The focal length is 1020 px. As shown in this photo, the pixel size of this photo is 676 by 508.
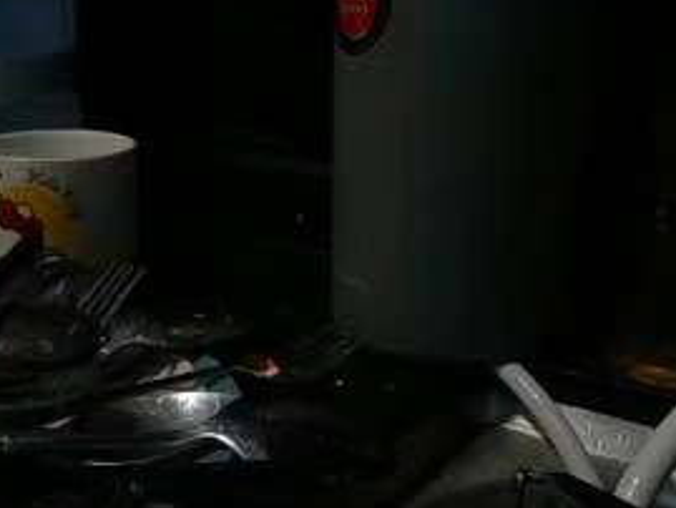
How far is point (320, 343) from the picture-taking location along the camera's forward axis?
43.7 cm

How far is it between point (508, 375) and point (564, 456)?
4.6 cm

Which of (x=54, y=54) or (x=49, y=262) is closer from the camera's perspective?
(x=49, y=262)

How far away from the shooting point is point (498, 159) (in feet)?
1.447

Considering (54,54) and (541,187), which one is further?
(54,54)

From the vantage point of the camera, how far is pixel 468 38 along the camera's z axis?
424 millimetres

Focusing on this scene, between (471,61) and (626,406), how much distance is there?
0.551 feet

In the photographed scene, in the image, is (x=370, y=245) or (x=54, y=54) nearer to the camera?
(x=370, y=245)

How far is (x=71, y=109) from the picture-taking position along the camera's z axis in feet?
2.023

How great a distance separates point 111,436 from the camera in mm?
335

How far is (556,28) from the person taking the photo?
429mm

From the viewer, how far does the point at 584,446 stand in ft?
1.464

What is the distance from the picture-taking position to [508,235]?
0.454 m

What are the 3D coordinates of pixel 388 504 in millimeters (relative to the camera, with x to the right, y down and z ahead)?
(21, 101, 405)

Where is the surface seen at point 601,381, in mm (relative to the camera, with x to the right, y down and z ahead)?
(120, 58, 465)

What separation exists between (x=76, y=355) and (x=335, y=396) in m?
0.106

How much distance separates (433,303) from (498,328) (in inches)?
1.28

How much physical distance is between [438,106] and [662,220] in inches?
4.29

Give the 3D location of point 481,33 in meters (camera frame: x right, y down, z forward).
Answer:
(0.057, -0.087, 0.423)

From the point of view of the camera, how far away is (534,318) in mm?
473

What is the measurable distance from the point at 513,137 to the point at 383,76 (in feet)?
0.199
